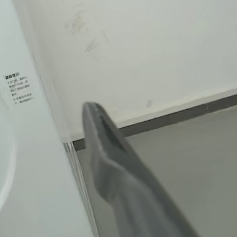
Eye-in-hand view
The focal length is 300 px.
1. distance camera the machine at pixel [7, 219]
511 millimetres
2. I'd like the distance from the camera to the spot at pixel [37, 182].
493 millimetres
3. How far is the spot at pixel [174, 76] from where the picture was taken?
1146 millimetres
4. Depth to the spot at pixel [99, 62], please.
1060 millimetres
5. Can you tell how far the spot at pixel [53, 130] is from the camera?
459 millimetres
